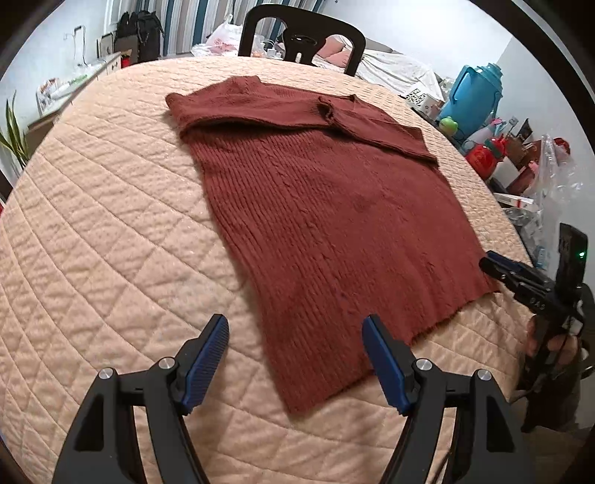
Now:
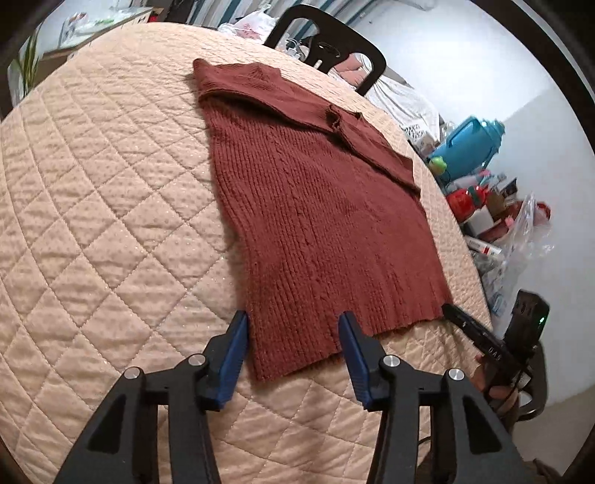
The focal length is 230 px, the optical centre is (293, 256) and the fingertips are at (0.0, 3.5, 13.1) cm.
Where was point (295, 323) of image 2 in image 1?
[324, 348]
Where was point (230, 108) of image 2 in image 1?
[213, 135]
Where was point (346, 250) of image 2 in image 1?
[370, 252]
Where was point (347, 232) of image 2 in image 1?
[367, 232]
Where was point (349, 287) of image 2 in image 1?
[380, 293]
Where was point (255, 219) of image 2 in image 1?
[262, 249]
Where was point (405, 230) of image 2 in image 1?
[430, 208]
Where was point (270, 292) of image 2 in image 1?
[292, 324]
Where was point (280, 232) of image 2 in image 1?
[293, 255]
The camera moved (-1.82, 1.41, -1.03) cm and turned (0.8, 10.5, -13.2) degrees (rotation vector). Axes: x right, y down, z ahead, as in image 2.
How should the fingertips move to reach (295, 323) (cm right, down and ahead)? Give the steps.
Match in image 1: (324, 348)
Lens distortion: small
With the camera's turn undone = (324, 348) rotated by (-0.8, -10.5, 13.2) degrees = (260, 352)
Parallax in x = 260 - 295 = -35 px
Pixels from centre = 260 - 293 = -33 px
Depth = (focal length * move right - pixels from centre * move ahead) / parallax = (230 * (-1.82) - (-33) * (-1.03)) / (-35) = (-418.6 - 33.99) / (-35) = -452.59 / (-35) = 12.9 cm
Right of the camera = (x - centre x) * depth / focal length = (295 - 293) * 12.9 / 230 = 0.1 cm
Down from the camera = (y - centre y) * depth / focal length = (323 - 256) * 12.9 / 230 = 3.8 cm
Offset = (right, down, depth) - fingertips = (0.1, 3.8, 12.9) - (0.0, 3.5, 13.1) = (0.1, 0.3, -0.2) cm
Would closing now pinch that exact spot? yes
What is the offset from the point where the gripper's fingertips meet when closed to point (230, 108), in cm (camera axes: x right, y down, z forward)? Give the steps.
Match in image 1: (213, 135)
Lens distortion: too large to triangulate
Depth: about 17.9 cm
Right of the camera: about -6.0 cm
Down from the camera: about -14.1 cm
Offset = (right, down, depth) - fingertips = (-6.0, -14.1, 17.9) - (0.0, 3.5, 13.1) = (-6.0, -17.6, 4.8) cm
Would closing now pinch that exact spot? no
